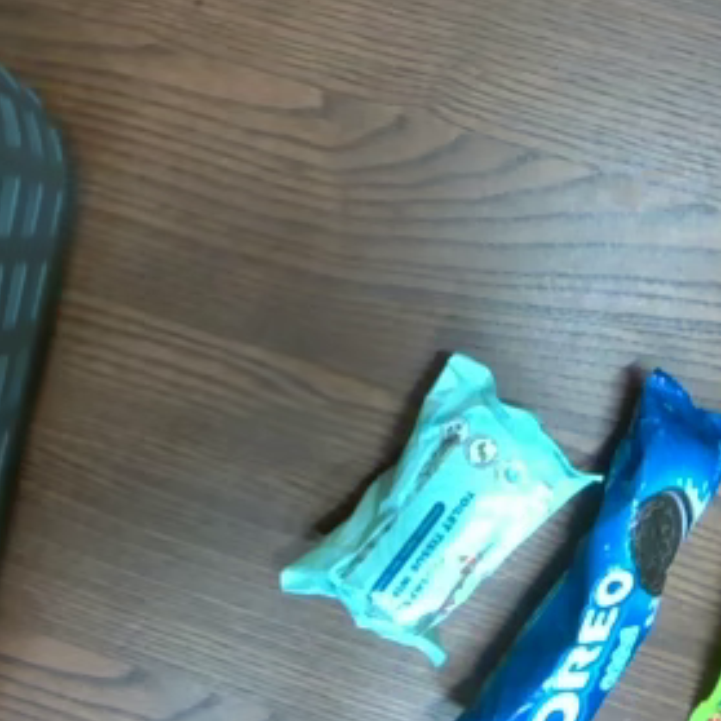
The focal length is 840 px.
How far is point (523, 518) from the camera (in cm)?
35.5
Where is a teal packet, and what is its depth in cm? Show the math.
Position in the image: (481, 479)
Endpoints: (361, 626), (528, 413)
Apparent size = √((528 − 361)² + (626 − 413)²) = 271 px
Physical size ≈ 11.6 cm
Depth = focal length × physical size ÷ apparent size = 840 × 11.6 ÷ 271 = 36.0 cm
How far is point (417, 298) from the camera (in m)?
0.39
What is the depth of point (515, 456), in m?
0.36
